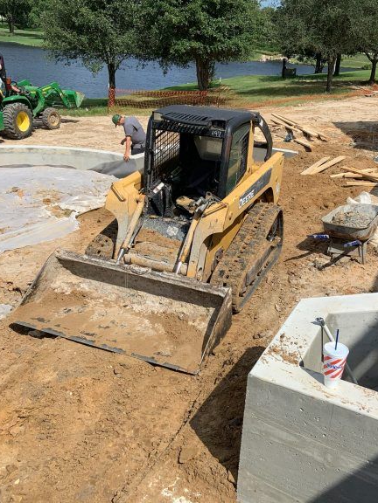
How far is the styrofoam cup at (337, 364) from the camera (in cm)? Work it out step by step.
Edges: (334, 341), (332, 387)
Actual size ≈ 28.5 cm
Size in the image = sqrt((334 - 332)^2 + (387 - 341)^2) = 46 px
Focal length ≈ 510 px
Depth = focal length * actual size / size in the image = 510 * 28.5 / 46 = 316.0 cm
